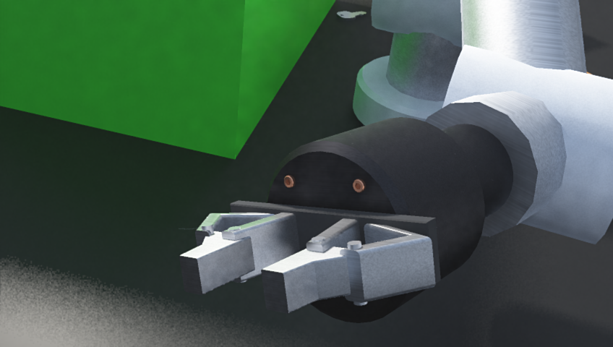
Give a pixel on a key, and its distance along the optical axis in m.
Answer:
(349,15), 0.833 m

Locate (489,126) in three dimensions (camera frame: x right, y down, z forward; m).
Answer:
(0.089, -0.023, 0.356)

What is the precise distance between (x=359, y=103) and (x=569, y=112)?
26.8 centimetres

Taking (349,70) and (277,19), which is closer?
(277,19)

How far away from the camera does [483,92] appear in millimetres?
385

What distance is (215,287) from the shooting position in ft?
0.851

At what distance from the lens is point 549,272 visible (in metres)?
0.493

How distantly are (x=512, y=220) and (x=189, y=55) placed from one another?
272 mm

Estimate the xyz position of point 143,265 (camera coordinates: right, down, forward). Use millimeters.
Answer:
(-101, 57, 455)

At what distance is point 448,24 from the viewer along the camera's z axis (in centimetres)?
56.1

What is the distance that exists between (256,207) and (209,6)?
0.812 ft

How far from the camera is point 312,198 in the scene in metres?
0.285

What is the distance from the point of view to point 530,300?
1.534 feet

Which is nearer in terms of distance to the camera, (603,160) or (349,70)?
(603,160)

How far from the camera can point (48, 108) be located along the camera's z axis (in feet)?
1.914

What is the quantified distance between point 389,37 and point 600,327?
43.2 cm

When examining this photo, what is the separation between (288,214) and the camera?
0.285 meters

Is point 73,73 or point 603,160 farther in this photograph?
point 73,73
